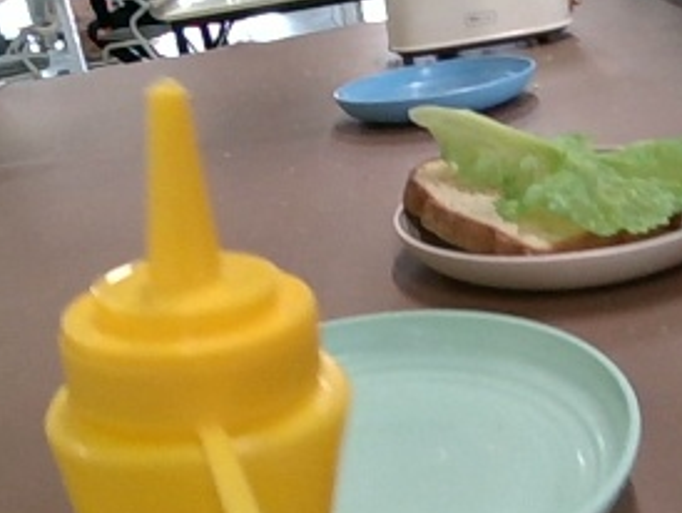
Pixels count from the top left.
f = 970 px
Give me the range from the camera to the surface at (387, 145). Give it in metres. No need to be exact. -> 0.84 m or so.
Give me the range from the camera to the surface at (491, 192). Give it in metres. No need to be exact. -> 0.56 m or so.
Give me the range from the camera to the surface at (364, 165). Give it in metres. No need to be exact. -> 0.80 m or so.
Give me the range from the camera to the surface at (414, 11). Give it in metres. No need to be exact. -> 1.21 m or so.
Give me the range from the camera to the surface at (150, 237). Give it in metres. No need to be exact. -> 0.14 m or so.
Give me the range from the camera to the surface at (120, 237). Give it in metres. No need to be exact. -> 0.72 m or so.
